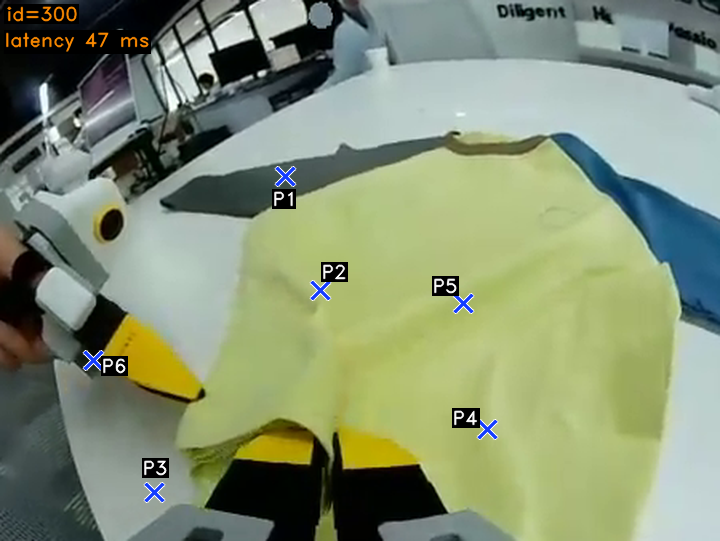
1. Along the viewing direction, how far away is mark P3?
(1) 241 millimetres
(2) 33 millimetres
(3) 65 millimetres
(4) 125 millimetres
4
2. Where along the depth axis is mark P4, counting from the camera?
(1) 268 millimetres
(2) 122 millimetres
2
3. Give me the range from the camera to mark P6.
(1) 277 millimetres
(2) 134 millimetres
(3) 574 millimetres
2
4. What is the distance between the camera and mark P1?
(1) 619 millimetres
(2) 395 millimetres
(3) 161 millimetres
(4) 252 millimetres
2
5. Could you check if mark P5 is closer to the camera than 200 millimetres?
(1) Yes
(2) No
1
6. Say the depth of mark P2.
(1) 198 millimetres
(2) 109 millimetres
1
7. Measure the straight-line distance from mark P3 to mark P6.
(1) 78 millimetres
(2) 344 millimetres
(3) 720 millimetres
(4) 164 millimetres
1
